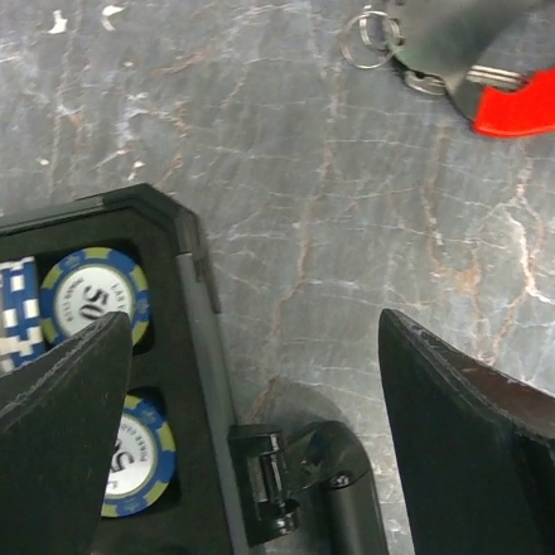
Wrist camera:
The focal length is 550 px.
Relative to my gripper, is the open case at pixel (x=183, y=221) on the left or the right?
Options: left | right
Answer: left
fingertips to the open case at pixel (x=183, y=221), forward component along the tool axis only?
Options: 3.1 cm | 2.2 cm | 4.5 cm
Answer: 4.5 cm
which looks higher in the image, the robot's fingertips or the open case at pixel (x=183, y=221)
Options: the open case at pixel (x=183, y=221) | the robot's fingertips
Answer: the open case at pixel (x=183, y=221)
